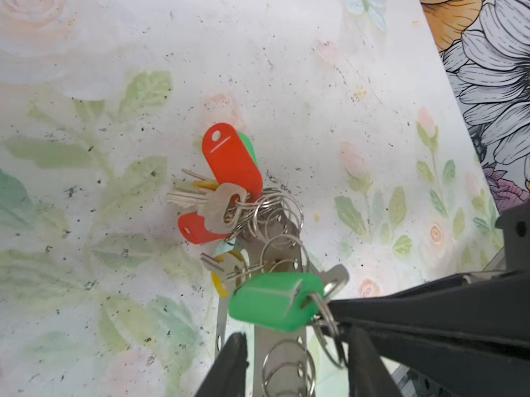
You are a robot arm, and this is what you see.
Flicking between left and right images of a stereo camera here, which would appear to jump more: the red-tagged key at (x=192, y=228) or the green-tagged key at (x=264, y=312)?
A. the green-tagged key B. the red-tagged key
A
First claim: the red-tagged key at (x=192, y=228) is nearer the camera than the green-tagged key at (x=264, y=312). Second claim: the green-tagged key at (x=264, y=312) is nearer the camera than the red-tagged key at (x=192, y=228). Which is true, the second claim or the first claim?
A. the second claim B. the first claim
A
